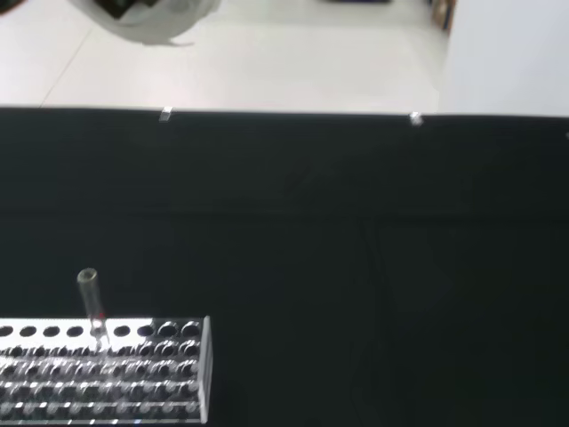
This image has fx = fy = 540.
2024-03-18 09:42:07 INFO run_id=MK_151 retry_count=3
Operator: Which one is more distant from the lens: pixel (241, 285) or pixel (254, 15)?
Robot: Pixel (254, 15).
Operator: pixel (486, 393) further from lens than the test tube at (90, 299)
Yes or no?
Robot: Yes.
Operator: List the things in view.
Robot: A tube, a clear rack, a dark surface, a pale floor
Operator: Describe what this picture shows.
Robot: A single tube stands in a clear, multi-holed rack on a dark surface, with a pale floor visible beyond the edge and part of a light-coloured object at the top left.
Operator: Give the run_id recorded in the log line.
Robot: MK_151
